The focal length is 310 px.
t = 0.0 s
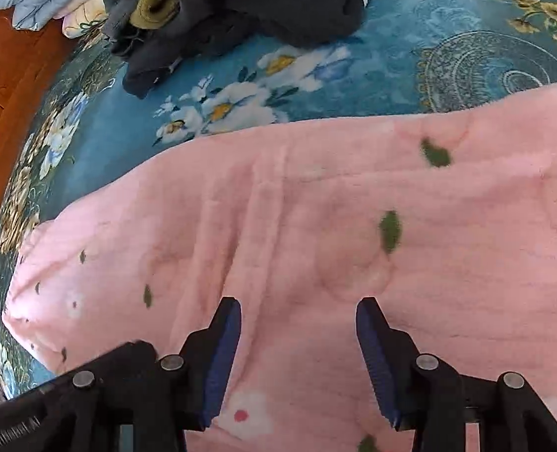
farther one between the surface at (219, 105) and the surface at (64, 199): The surface at (64, 199)
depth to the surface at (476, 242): 115 millimetres
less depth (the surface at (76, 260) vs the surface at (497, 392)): The surface at (497, 392)
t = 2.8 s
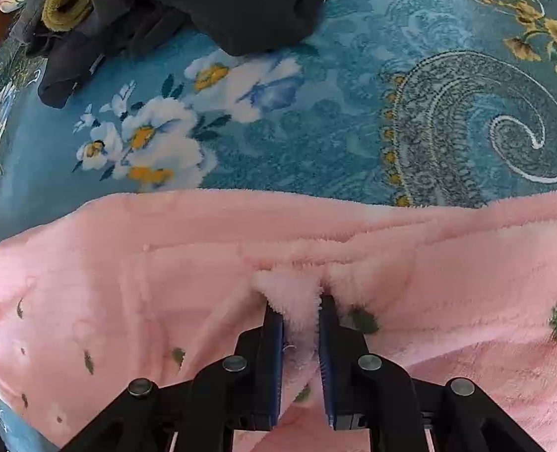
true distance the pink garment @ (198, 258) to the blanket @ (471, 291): 118 millimetres
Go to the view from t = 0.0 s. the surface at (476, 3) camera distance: 194 millimetres
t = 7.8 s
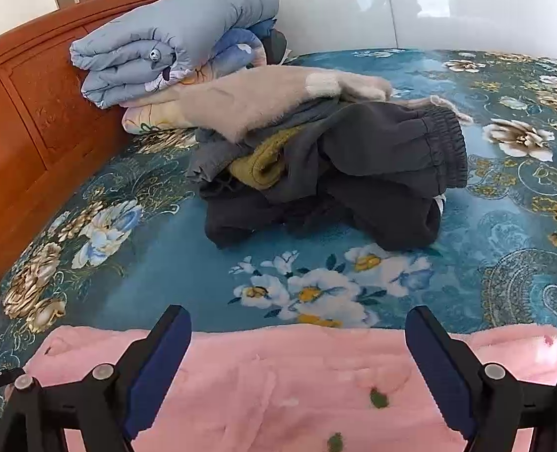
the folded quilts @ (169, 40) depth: 607 millimetres
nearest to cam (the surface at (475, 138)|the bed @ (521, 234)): The bed @ (521, 234)
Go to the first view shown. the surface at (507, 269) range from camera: 104 millimetres
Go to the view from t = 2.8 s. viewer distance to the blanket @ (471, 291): 97 millimetres
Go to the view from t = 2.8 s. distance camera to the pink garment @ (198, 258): 137 millimetres
